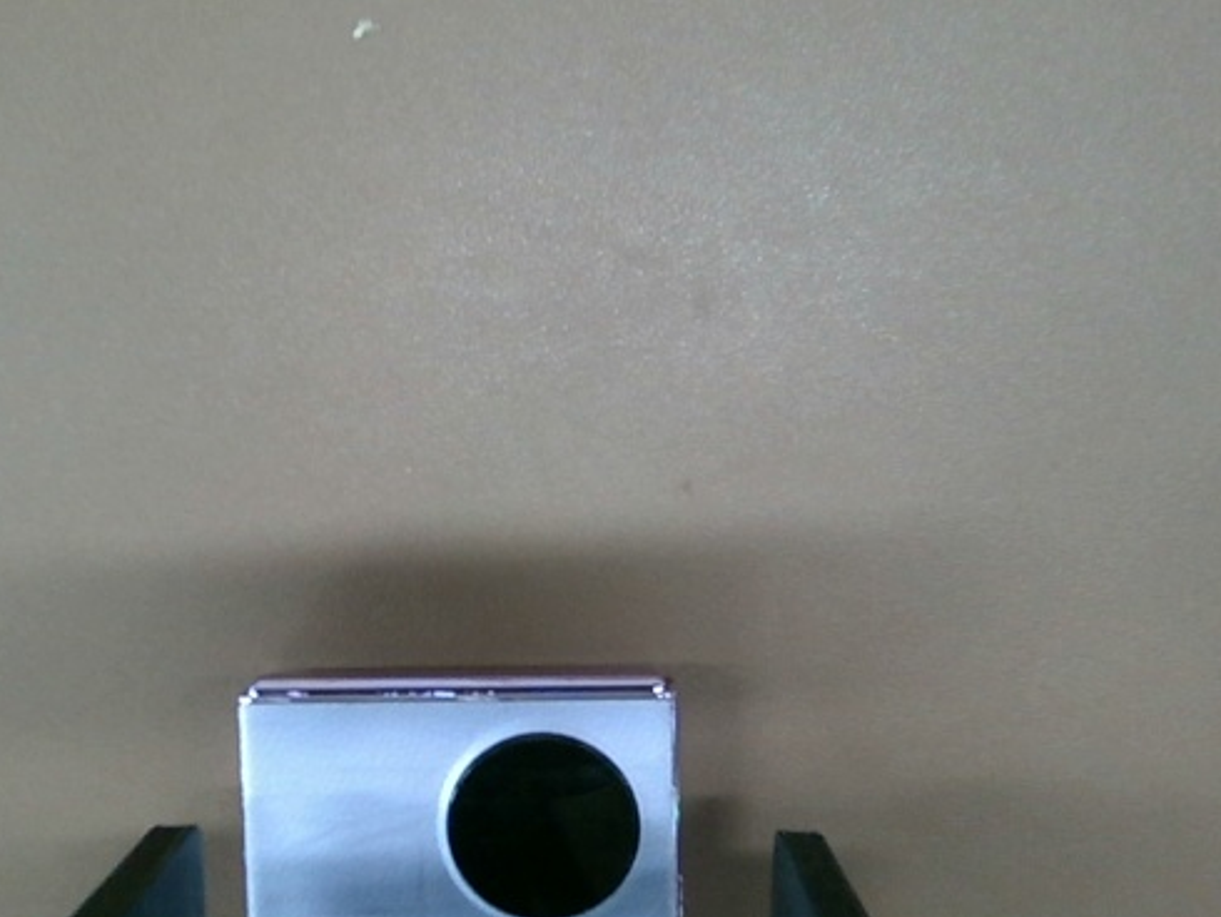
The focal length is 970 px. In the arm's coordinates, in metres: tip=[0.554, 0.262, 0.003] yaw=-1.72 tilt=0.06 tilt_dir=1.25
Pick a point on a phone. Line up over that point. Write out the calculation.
Phone: at (462, 880)
Spot straight below the gripper: (490, 852)
Gap right in the image ≈ -0.004 m
Gap up in the image ≈ -0.004 m
Image right, in the arm's axes = (cos(yaw), sin(yaw)) = (cos(-1.72), sin(-1.72)) = (-0.149, -0.989)
Image up, in the arm's axes = (-sin(yaw), cos(yaw)) = (0.989, -0.149)
Move = gap right × image right + gap up × image up = -0.004 × (-0.149, -0.989) + (-0.004) × (0.989, -0.149) = (-0.003, 0.005) m
Goal = tip + move = (0.554, 0.262) + (-0.003, 0.005) = (0.551, 0.267) m
Distance to move = √((-0.003)² + 0.005²) = 0.006 m
Lined up before moving (within 0.02 m)? 0.006 < 0.02, so yes
